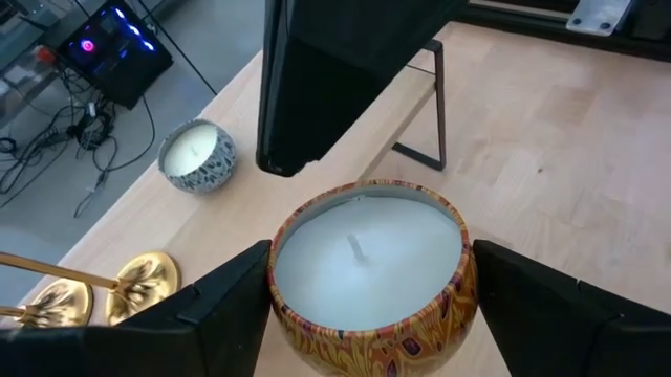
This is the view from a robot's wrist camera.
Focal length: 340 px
> With respect to the grey-patterned candle tin at pixel (208,177), is the patterned candle tin at pixel (404,350) on the right or the left as seen in the photo?
right
> Depth from the camera, the grey-patterned candle tin at pixel (208,177) as reference: is the patterned candle tin at pixel (404,350) farther or closer?
closer
> I'm curious, is the grey-patterned candle tin at pixel (208,177) narrower than 3.5 centimetres?
No.
> Vertically in the frame, which direction is the patterned candle tin at pixel (404,350) from the grey-patterned candle tin at pixel (208,177): down or up?
down
